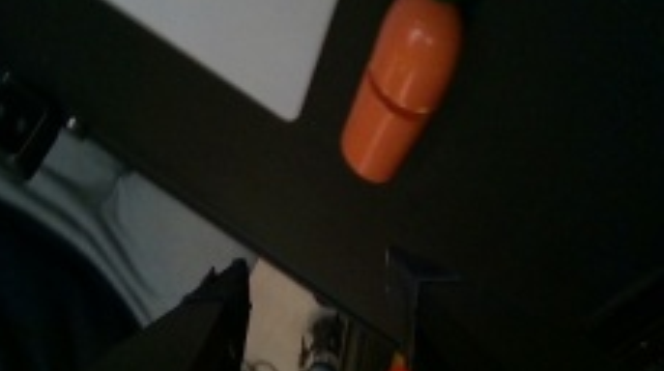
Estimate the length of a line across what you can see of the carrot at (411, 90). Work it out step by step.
Actual size ≈ 3.5 cm
Opposite edges: (367, 71), (439, 102)
Apparent size = sqrt((439 - 367)^2 + (102 - 71)^2) = 78 px
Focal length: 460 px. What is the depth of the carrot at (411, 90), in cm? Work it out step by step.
Distance = focal length * actual size / apparent size = 460 * 3.5 / 78 = 20.6 cm
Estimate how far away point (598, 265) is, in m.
0.244
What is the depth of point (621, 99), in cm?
20.2
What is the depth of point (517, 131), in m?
0.224
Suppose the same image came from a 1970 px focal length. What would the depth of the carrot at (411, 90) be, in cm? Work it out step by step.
Distance = focal length * actual size / apparent size = 1970 * 3.5 / 78 = 88.4 cm
